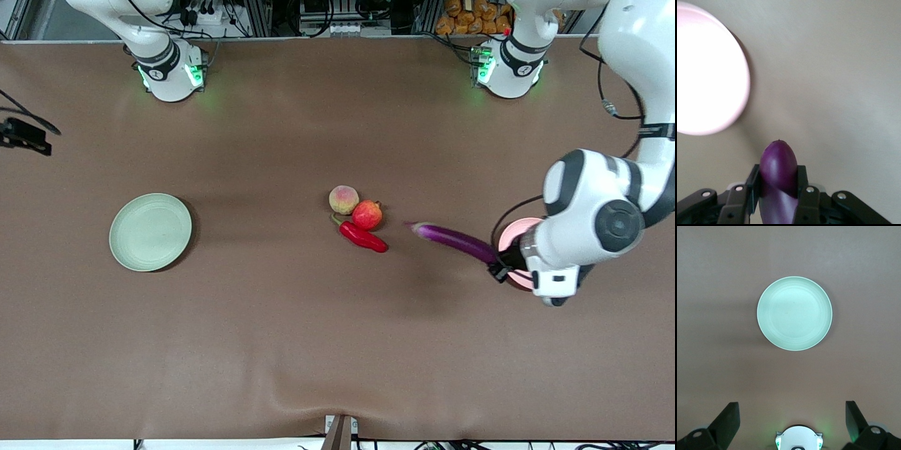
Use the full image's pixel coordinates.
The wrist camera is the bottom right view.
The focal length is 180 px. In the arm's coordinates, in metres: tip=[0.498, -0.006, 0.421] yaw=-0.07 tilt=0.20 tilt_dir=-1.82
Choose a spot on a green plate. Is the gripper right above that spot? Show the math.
Green plate: pixel (793, 313)
Going straight down, the gripper lands at: (804, 317)
Gap right in the picture ≈ -0.033 m
Gap up in the picture ≈ 0.013 m
Picture right, in the arm's axes = (cos(yaw), sin(yaw)) = (cos(-0.07), sin(-0.07)) = (0.998, -0.070)
Picture up, in the arm's axes = (-sin(yaw), cos(yaw)) = (0.070, 0.998)
Move = gap right × picture right + gap up × picture up = -0.033 × (0.998, -0.070) + 0.013 × (0.070, 0.998) = (-0.032, 0.015) m
New position = tip + move = (0.498, -0.006) + (-0.032, 0.015) = (0.466, 0.009) m
Length of the move = √((-0.032)² + 0.015²) = 0.035 m
Lined up (within 0.02 m)? 0.035 ≥ 0.02, so no
